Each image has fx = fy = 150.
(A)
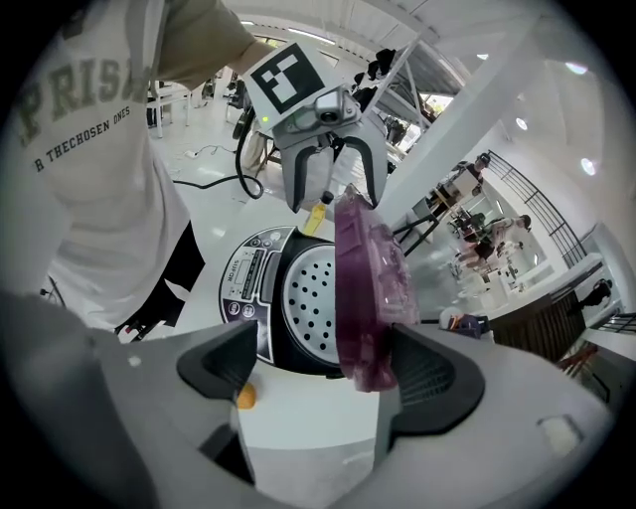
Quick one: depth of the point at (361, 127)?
13.5 centimetres

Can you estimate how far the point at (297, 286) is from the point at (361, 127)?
27.4 centimetres

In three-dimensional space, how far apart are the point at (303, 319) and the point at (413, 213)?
135.4 centimetres

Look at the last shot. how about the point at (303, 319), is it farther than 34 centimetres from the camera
No

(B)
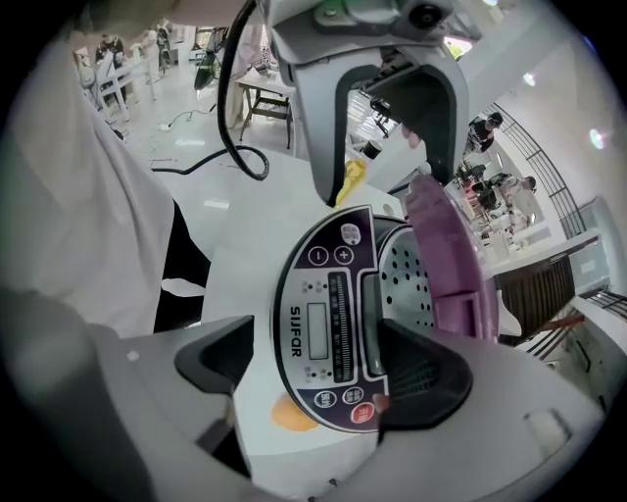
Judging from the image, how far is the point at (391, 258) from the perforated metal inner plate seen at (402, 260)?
2.8 centimetres

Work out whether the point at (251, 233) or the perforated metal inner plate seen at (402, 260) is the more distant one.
The point at (251, 233)

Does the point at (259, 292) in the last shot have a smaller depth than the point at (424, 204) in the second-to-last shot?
Yes

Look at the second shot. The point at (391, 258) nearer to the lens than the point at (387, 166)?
Yes

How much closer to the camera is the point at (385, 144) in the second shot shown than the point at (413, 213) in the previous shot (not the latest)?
25.4 centimetres

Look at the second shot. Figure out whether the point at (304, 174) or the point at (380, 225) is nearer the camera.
The point at (380, 225)

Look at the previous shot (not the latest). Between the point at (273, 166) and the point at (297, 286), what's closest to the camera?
The point at (297, 286)

